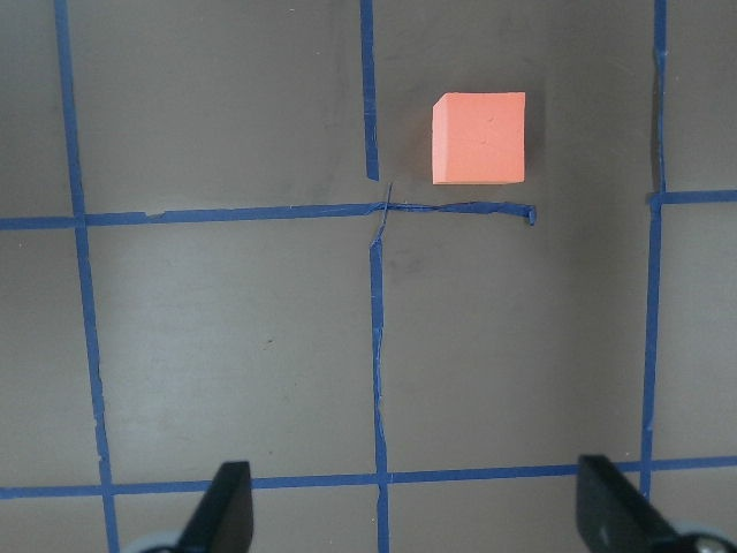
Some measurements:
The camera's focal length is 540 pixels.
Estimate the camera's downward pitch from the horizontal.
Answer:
82 deg
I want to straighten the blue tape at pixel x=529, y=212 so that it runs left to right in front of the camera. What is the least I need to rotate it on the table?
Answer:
0 deg
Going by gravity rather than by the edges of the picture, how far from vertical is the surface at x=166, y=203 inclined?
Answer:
90 deg
